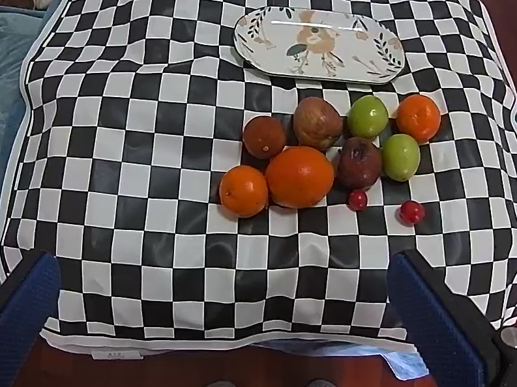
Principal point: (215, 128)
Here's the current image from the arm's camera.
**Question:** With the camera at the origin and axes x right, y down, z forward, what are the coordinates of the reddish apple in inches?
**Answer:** (4.6, -1.0, 19.7)

